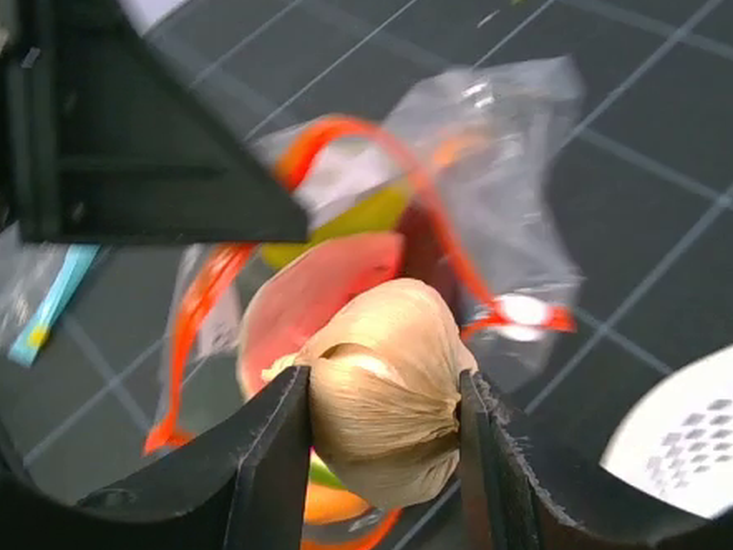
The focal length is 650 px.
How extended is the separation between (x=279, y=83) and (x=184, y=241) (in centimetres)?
36.6

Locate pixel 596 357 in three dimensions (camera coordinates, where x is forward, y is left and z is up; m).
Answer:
(0.330, -0.120, -0.043)

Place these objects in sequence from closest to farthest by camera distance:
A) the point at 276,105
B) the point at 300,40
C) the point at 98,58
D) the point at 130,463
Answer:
the point at 98,58 → the point at 130,463 → the point at 276,105 → the point at 300,40

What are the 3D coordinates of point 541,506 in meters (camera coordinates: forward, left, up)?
(0.070, -0.020, -0.026)

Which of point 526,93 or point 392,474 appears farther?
point 526,93

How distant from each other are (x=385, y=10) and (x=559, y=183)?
24.7 centimetres

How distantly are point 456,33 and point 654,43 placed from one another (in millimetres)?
146

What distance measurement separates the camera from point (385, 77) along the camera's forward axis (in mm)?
506

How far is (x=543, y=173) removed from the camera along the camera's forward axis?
1.343ft

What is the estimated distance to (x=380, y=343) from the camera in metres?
0.135

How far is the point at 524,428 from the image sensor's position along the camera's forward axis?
0.103 m

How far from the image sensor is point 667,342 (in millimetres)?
324

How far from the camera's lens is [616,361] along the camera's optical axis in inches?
12.84

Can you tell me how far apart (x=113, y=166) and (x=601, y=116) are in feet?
1.090

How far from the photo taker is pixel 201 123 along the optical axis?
7.73 inches

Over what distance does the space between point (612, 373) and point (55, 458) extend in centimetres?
32.8

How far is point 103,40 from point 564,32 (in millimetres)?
384

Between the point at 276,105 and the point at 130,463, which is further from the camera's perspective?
the point at 276,105

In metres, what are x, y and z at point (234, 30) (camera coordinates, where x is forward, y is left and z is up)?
(0.604, 0.118, 0.220)

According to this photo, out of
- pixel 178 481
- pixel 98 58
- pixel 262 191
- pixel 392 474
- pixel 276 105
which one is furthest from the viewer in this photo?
pixel 276 105

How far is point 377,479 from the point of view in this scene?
0.140 m

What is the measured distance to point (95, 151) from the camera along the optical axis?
187 millimetres

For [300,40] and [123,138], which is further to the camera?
[300,40]
